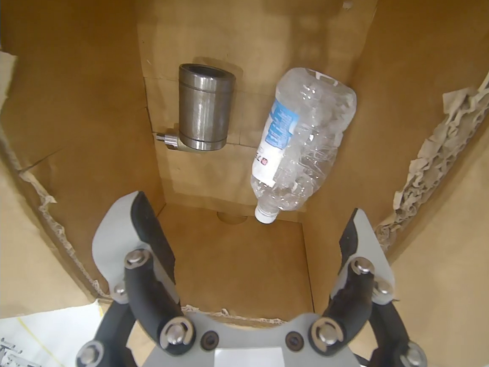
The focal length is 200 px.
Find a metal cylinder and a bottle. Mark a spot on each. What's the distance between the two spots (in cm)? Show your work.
Metal cylinder: at (205, 88), depth ≈ 17.2 cm
Bottle: at (313, 110), depth ≈ 18.5 cm
Offset across the image ≈ 9.7 cm
Depth offset = 18.5 - 17.2 = 1.3 cm
Total distance = sqrt(offset across the image^2 + depth offset^2) = sqrt(9.7^2 + 1.3^2) = 9.8 cm
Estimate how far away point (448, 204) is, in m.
0.092
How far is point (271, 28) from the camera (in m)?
0.183
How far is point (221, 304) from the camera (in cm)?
22.0
